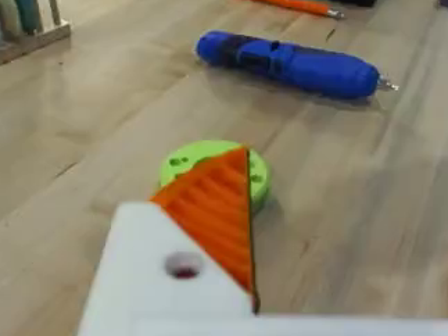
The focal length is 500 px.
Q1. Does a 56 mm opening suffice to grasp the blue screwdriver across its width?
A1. yes

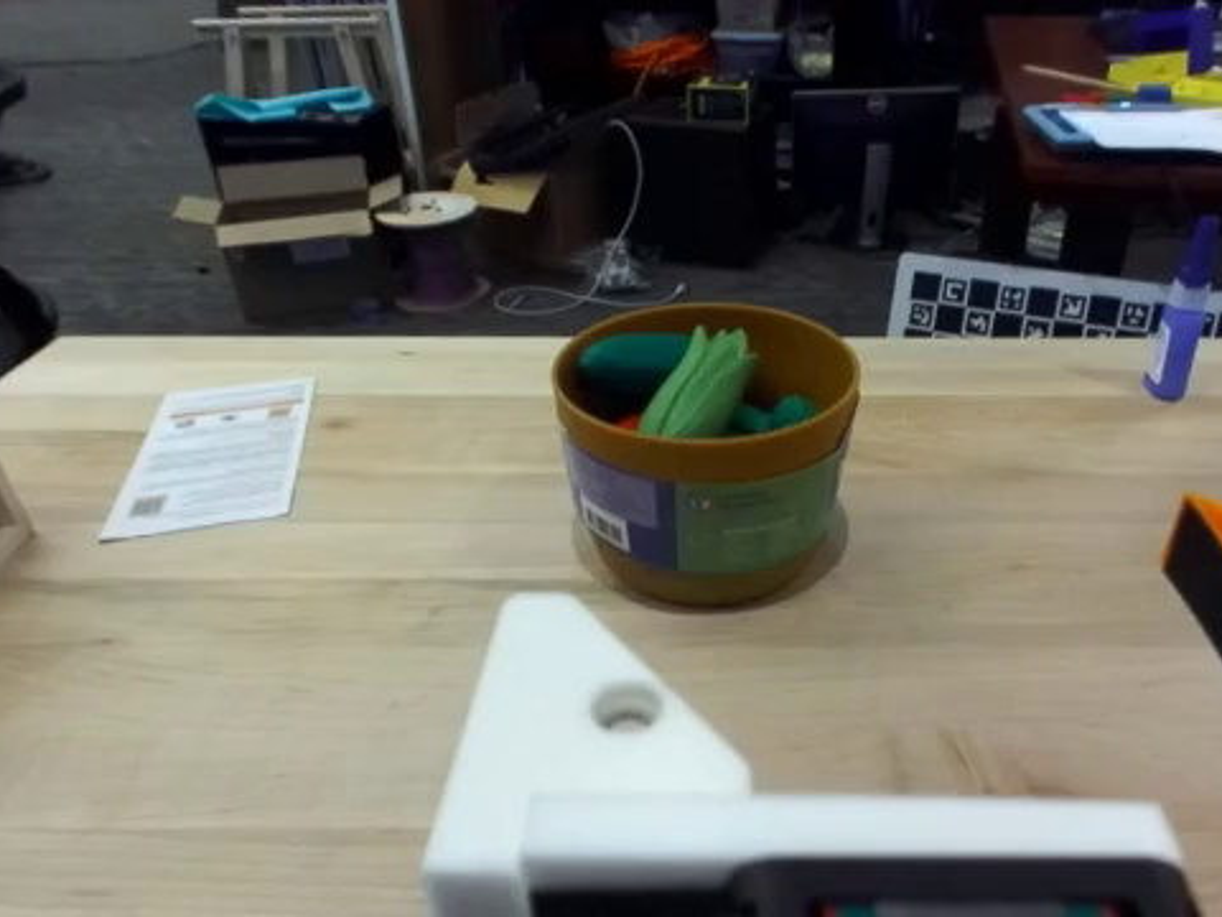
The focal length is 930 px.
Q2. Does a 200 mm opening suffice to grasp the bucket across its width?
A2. yes

